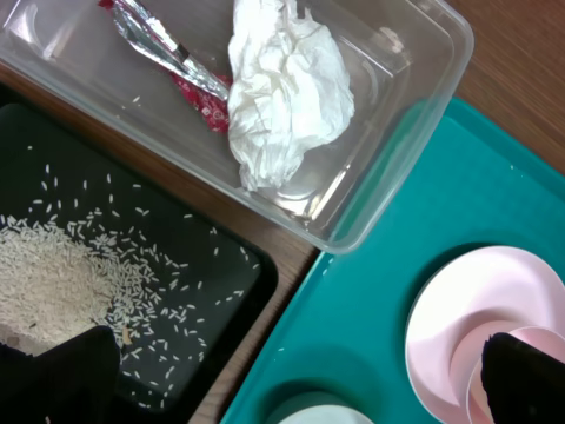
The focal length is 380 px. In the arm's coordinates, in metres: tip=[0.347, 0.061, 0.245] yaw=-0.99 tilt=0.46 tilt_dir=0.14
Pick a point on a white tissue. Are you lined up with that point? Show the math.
White tissue: pixel (290, 98)
Going straight down, the gripper lands at: (243, 238)
Error right in the picture ≈ 0.032 m
Error up in the picture ≈ 0.113 m
Picture right, in the arm's axes = (cos(yaw), sin(yaw)) = (cos(-0.99), sin(-0.99)) = (0.549, -0.836)
Picture up, in the arm's axes = (-sin(yaw), cos(yaw)) = (0.836, 0.549)
Move = error right × picture right + error up × picture up = 0.032 × (0.549, -0.836) + 0.113 × (0.836, 0.549) = (0.112, 0.035) m
Goal = tip + move = (0.347, 0.061) + (0.112, 0.035) = (0.459, 0.096) m
Length of the move = √(0.112² + 0.035²) = 0.117 m
Lined up (within 0.02 m)? 0.117 ≥ 0.02, so no
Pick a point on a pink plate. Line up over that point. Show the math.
Pink plate: pixel (498, 284)
Going straight down, the gripper lands at: (243, 238)
Error right in the picture ≈ 0.255 m
Error up in the picture ≈ -0.049 m
Picture right, in the arm's axes = (cos(yaw), sin(yaw)) = (cos(-0.99), sin(-0.99)) = (0.549, -0.836)
Picture up, in the arm's axes = (-sin(yaw), cos(yaw)) = (0.836, 0.549)
Move = error right × picture right + error up × picture up = 0.255 × (0.549, -0.836) + (-0.049) × (0.836, 0.549) = (0.099, -0.240) m
Goal = tip + move = (0.347, 0.061) + (0.099, -0.240) = (0.446, -0.179) m
Length of the move = √(0.099² + (-0.240)²) = 0.260 m
Already lined up (within 0.02 m)? 0.260 ≥ 0.02, so no
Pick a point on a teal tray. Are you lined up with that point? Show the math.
Teal tray: pixel (483, 196)
Going straight down, the gripper lands at: (243, 238)
Error right in the picture ≈ 0.239 m
Error up in the picture ≈ 0.040 m
Picture right, in the arm's axes = (cos(yaw), sin(yaw)) = (cos(-0.99), sin(-0.99)) = (0.549, -0.836)
Picture up, in the arm's axes = (-sin(yaw), cos(yaw)) = (0.836, 0.549)
Move = error right × picture right + error up × picture up = 0.239 × (0.549, -0.836) + 0.040 × (0.836, 0.549) = (0.165, -0.178) m
Goal = tip + move = (0.347, 0.061) + (0.165, -0.178) = (0.512, -0.117) m
Length of the move = √(0.165² + (-0.178)²) = 0.243 m
Lined up (within 0.02 m)? 0.243 ≥ 0.02, so no
